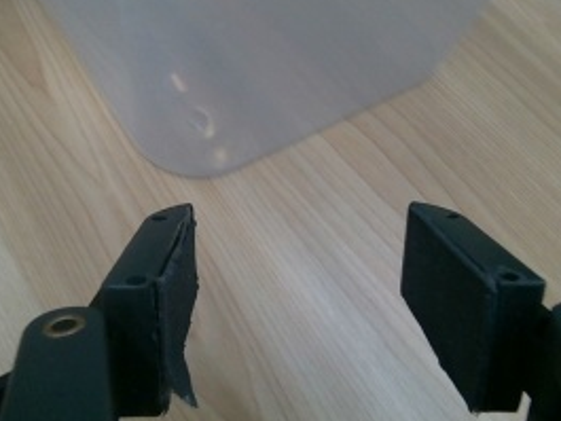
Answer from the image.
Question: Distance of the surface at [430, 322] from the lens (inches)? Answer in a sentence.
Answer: From where the picture was taken, the surface at [430, 322] is about 3.6 inches away.

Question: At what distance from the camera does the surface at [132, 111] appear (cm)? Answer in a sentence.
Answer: The camera is separated from the surface at [132, 111] by 16.4 centimetres.

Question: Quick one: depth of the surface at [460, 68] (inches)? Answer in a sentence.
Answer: The distance between the lens and the surface at [460, 68] is 10.0 inches.

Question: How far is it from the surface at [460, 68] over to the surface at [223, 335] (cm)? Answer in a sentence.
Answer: The vector from the surface at [460, 68] to the surface at [223, 335] has a length of 19.5 centimetres.

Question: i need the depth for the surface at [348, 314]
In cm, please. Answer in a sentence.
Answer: From the lens, the surface at [348, 314] is about 17.1 centimetres away.

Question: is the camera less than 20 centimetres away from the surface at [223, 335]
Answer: yes

